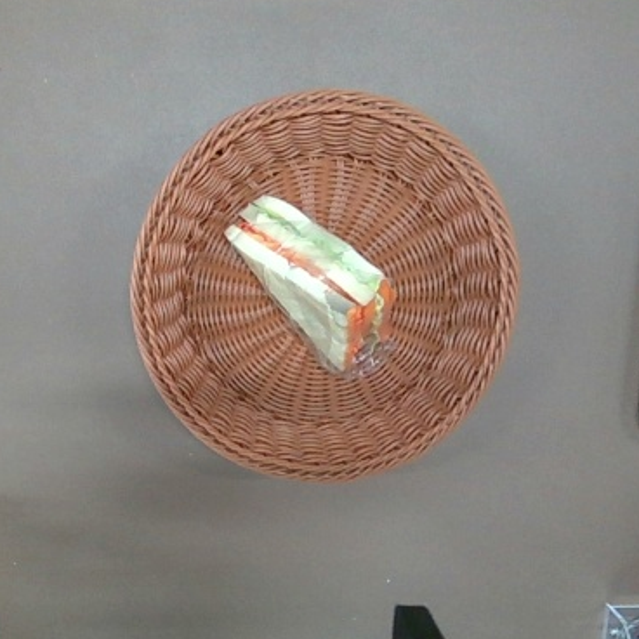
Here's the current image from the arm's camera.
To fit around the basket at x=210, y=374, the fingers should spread 0.292 m.
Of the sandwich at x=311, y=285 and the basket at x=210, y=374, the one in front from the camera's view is the sandwich.
